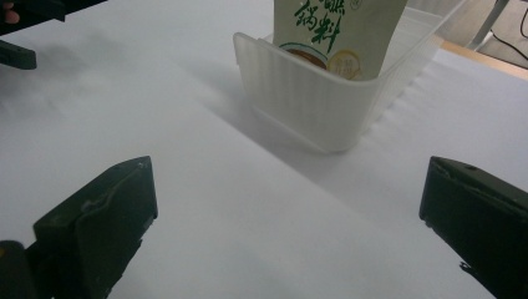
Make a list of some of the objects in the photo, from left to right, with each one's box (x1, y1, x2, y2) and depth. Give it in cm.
- translucent plastic bin: [234, 0, 464, 152]; 20.8 cm
- beige food packet: [273, 0, 407, 80]; 21.2 cm

